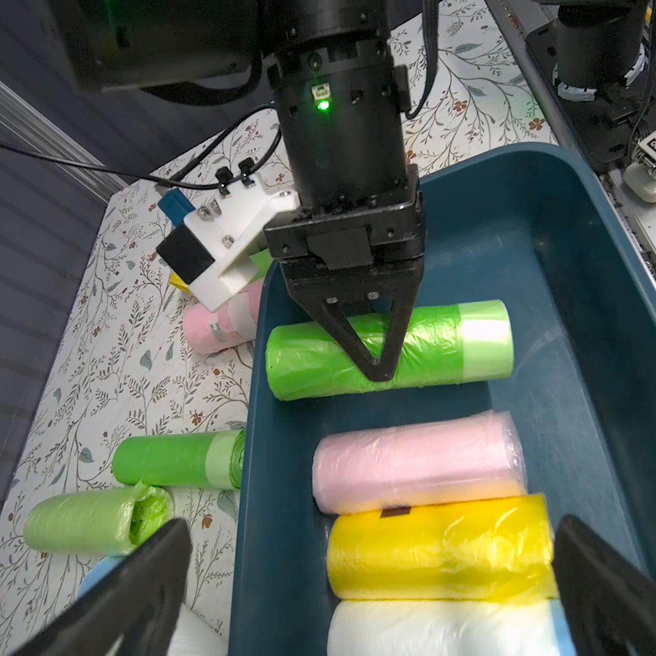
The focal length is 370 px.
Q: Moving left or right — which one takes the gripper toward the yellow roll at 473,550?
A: Right.
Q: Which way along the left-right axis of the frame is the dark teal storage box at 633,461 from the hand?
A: Right.
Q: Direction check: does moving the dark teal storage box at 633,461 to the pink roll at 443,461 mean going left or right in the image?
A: Left.
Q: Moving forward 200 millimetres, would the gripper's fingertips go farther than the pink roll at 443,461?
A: Yes.
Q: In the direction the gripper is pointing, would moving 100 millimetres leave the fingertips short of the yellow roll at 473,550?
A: No.
